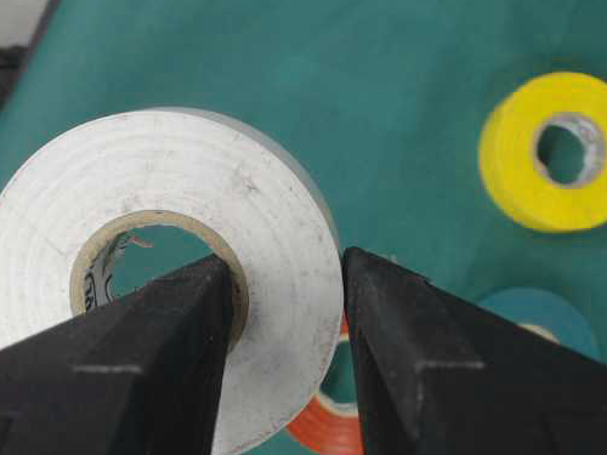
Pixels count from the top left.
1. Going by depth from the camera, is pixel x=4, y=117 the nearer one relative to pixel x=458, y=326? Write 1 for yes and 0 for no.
0
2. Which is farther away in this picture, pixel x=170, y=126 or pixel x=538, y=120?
pixel x=538, y=120
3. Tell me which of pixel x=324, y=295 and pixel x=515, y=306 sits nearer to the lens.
pixel x=324, y=295
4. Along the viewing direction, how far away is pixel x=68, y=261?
0.147 m
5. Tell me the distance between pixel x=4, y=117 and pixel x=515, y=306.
0.245 m
